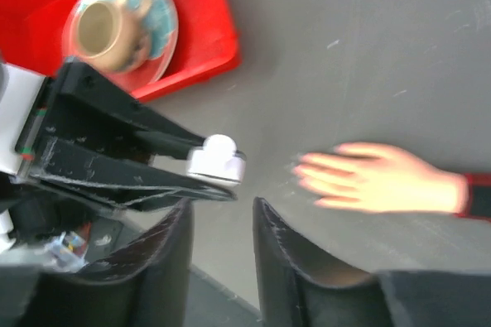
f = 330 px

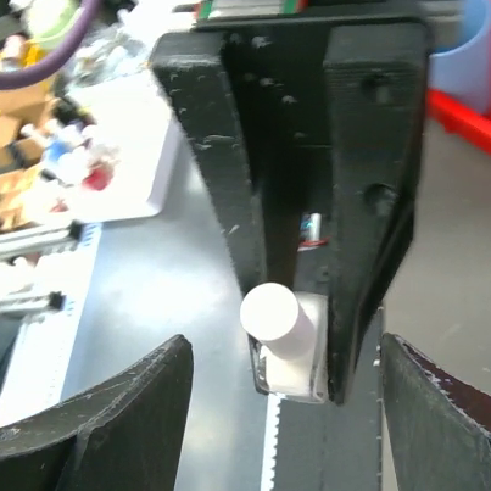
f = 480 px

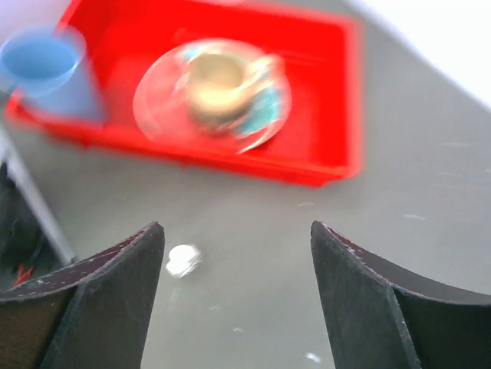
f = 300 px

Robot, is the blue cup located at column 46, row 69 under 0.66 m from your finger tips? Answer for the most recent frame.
Yes
